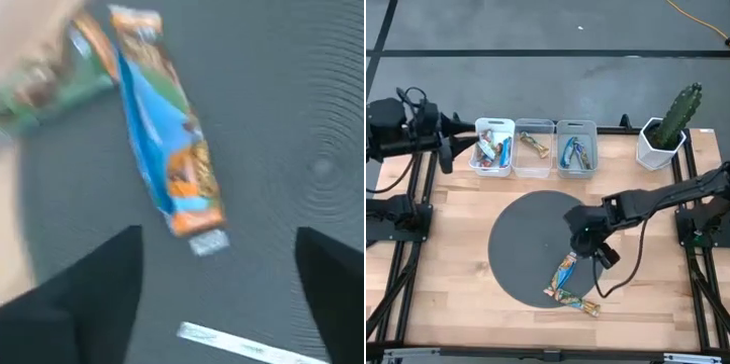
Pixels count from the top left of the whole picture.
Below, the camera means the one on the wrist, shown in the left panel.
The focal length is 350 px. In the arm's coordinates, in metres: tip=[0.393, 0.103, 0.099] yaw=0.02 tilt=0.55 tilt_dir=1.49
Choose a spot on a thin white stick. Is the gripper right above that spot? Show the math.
Thin white stick: pixel (257, 350)
Going straight down, the gripper lands at: (193, 253)
Offset right in the image ≈ 0.039 m
Offset up in the image ≈ -0.057 m
Image right, in the arm's axes = (cos(yaw), sin(yaw)) = (cos(0.02), sin(0.02)) = (1.000, 0.020)
Image up, in the arm's axes = (-sin(yaw), cos(yaw)) = (-0.020, 1.000)
Move = offset right · image right + offset up · image up = 0.039 · (1.000, 0.020) + (-0.057) · (-0.020, 1.000) = (0.040, -0.056) m
Target = tip + move = (0.393, 0.103) + (0.040, -0.056) = (0.433, 0.047) m
Length of the move = √(0.040² + (-0.056)²) = 0.069 m
Lined up (within 0.02 m)? 0.069 ≥ 0.02, so no
